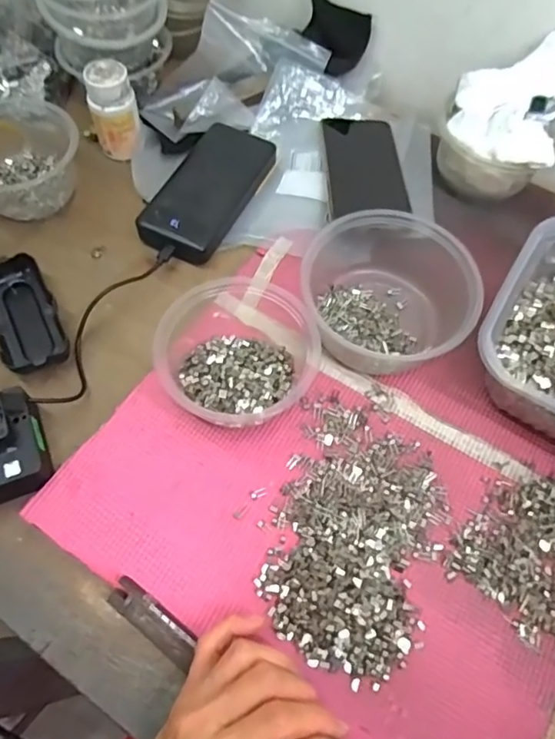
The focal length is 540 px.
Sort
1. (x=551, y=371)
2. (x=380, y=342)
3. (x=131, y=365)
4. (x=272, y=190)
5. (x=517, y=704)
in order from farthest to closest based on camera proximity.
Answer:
(x=272, y=190)
(x=131, y=365)
(x=380, y=342)
(x=551, y=371)
(x=517, y=704)

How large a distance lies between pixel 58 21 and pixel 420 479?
514mm

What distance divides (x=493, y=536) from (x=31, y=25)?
641 millimetres

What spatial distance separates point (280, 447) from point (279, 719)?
181 mm

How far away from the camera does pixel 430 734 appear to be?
1.100 ft

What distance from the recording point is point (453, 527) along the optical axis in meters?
0.39

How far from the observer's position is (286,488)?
0.40m

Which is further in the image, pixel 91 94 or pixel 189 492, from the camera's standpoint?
pixel 91 94

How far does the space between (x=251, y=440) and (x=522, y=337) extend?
0.22m

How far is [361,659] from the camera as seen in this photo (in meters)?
0.35

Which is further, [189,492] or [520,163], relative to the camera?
[520,163]

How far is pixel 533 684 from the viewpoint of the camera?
13.74 inches

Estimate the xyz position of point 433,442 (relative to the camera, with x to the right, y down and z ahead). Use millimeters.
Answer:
(121, 56, 423)

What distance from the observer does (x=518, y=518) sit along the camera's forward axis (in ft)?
1.29

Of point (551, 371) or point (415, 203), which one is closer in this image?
point (551, 371)

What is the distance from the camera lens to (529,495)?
40.0 cm

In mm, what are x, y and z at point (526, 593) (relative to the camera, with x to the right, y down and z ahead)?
(169, 152, 370)

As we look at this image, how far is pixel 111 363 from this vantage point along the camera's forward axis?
47.3 centimetres

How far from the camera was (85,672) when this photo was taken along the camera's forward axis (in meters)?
0.35

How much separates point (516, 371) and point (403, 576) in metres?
0.17

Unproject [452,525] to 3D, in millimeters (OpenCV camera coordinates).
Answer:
(126, 112, 391)

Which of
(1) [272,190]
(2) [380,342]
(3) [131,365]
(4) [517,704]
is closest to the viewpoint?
(4) [517,704]

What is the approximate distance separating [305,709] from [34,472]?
233 mm
